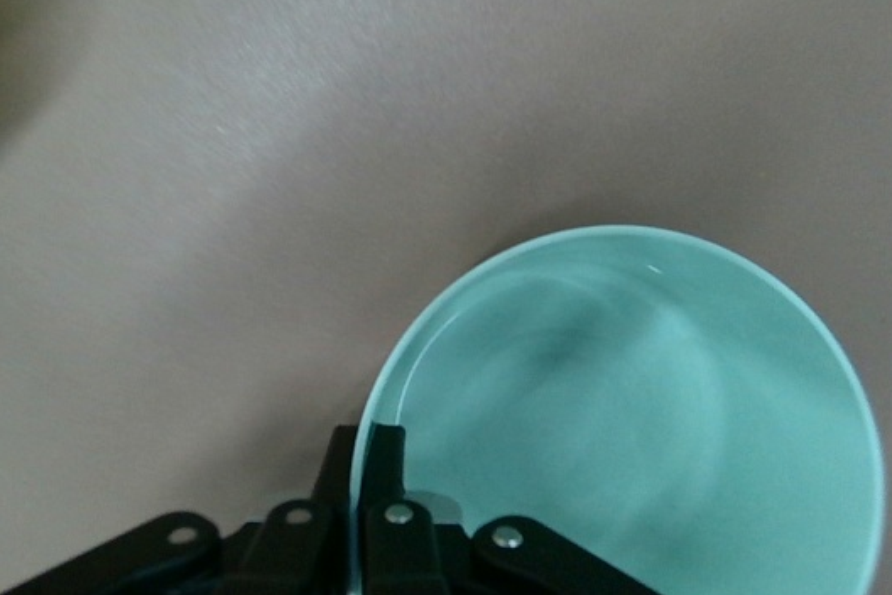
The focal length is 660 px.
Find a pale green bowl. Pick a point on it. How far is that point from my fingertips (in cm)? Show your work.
Where the fingertips would meet: pixel (366, 464), depth: about 16.4 cm
Pale green bowl: pixel (622, 386), depth: about 18.6 cm
Forward = object depth - fingertip depth = 18.6 - 16.4 = 2.2 cm
Right of the fingertips: about 7.2 cm
Down from the fingertips: about -1.4 cm
Distance = sqrt(forward^2 + right^2 + down^2) = sqrt(2.2^2 + 7.2^2 + (-1.4)^2) = 7.7 cm
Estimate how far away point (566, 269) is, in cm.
17.6
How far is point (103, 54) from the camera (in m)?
0.160
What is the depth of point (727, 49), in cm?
16.4
